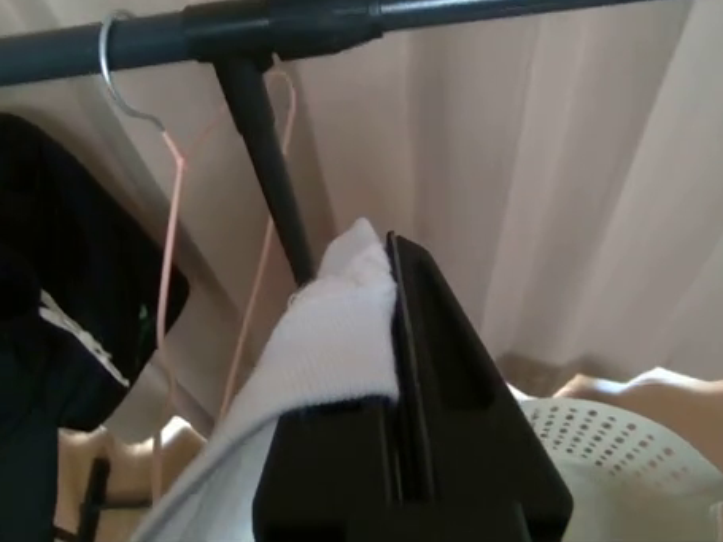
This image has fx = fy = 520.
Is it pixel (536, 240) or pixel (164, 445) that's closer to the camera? Pixel (536, 240) is closer to the camera.
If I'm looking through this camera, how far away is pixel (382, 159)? Depth: 71.3 cm.
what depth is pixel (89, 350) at I'd estimate 60.8 cm.
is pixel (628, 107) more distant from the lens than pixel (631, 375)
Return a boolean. false
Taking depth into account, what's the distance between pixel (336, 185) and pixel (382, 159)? They're about 7.6 cm apart.
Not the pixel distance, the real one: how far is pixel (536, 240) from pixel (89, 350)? It comes to 68.0 cm.
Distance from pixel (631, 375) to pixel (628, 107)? Straight line: 91.1 cm.
